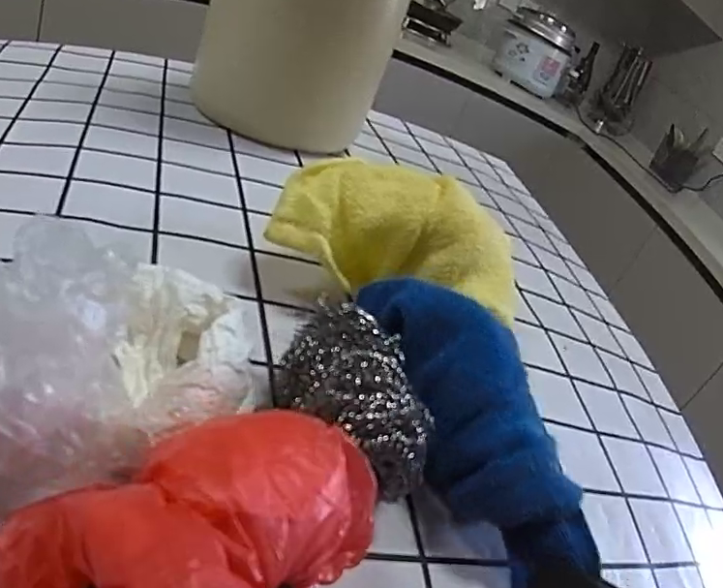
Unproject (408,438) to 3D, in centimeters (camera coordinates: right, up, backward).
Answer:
(1.5, -4.3, -17.5)

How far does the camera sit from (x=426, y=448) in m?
0.18

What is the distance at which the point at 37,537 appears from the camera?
0.09m

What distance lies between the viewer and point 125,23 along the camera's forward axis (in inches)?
53.79

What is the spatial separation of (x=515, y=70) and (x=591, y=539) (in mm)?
1924

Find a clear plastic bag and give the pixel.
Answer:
(11,363)

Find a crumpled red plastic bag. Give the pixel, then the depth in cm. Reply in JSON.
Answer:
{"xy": [195, 567], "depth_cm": 9.0}

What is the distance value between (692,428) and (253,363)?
1.48m

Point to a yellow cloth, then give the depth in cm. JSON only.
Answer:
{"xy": [398, 237], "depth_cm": 26.3}

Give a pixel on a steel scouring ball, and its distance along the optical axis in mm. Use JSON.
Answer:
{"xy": [354, 383], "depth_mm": 176}

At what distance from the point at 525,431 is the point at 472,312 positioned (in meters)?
0.05

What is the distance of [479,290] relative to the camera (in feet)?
0.87

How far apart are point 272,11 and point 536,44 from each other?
170.6cm

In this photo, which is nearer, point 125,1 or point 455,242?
point 455,242

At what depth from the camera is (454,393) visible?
0.19 m

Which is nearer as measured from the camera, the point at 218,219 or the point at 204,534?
the point at 204,534

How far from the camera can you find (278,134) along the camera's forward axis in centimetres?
38.9

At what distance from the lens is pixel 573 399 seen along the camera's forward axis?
0.31 metres

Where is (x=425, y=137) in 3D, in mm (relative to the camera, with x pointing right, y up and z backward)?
(69, 156, -573)

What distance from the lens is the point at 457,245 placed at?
0.871 feet

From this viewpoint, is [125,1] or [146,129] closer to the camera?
[146,129]
